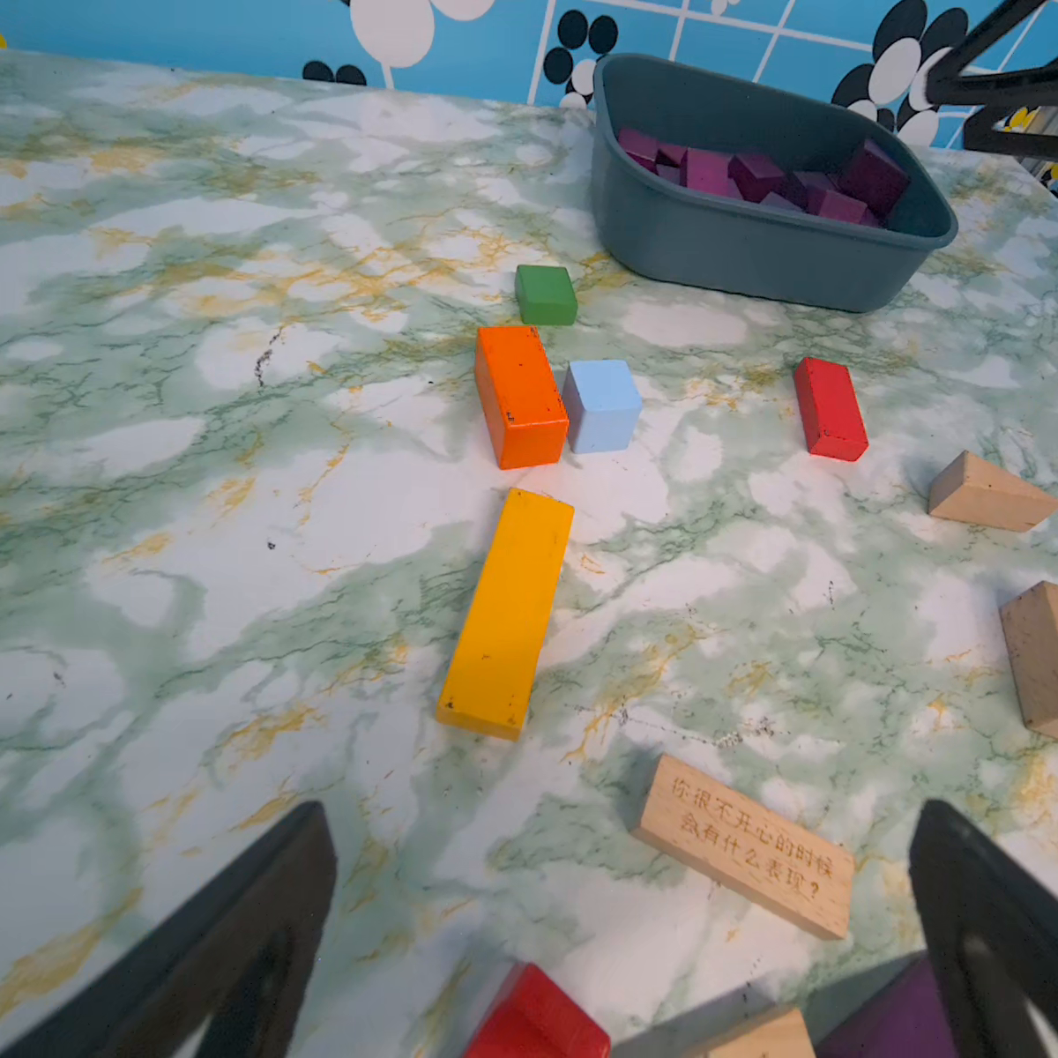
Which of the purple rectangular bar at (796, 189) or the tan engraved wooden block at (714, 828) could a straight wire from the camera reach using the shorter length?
the tan engraved wooden block

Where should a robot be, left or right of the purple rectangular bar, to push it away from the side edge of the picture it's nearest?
right

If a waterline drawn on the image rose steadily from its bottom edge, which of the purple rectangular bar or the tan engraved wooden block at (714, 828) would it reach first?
the tan engraved wooden block

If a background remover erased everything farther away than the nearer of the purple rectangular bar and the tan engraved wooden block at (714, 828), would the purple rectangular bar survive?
no

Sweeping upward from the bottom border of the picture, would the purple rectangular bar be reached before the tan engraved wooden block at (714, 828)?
no

